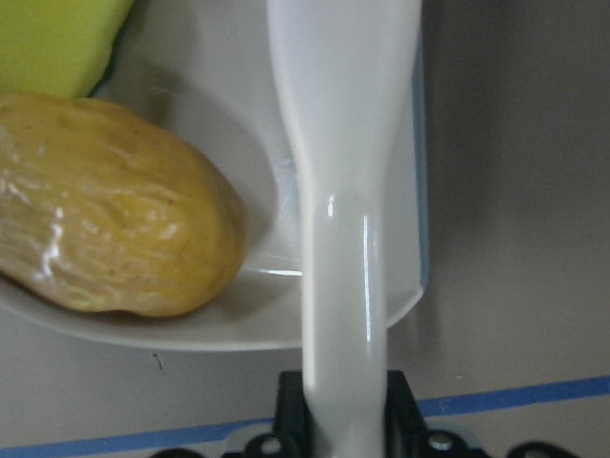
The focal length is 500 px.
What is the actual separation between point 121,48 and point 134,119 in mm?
49

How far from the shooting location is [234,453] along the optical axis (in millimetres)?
118

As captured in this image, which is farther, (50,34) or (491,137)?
(491,137)

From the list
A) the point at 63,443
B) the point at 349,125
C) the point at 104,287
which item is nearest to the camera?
the point at 349,125

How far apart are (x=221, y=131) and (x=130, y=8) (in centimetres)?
6.0

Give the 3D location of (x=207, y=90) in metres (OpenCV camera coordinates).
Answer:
(-0.040, -0.058, 0.206)

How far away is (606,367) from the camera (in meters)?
0.218

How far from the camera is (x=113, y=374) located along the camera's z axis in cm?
25.2

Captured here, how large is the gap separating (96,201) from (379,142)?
0.297 ft

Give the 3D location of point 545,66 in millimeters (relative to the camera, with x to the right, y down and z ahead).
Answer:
(90, -61, 185)

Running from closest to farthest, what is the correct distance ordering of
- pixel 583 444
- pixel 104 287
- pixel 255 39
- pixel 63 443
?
pixel 104 287 < pixel 255 39 < pixel 583 444 < pixel 63 443

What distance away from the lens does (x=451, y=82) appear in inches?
7.52

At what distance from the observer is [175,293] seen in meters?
0.173

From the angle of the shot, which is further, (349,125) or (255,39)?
(255,39)

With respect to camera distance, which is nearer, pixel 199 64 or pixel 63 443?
pixel 199 64

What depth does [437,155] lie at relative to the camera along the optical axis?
0.200 metres

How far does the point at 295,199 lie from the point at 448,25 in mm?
88

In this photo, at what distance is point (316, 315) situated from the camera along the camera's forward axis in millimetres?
145

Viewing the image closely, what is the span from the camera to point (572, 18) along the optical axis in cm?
17.9

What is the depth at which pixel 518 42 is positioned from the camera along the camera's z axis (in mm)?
184

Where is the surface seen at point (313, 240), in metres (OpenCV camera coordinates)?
(0.003, 0.003, 0.145)

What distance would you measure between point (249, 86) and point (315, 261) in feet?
0.296
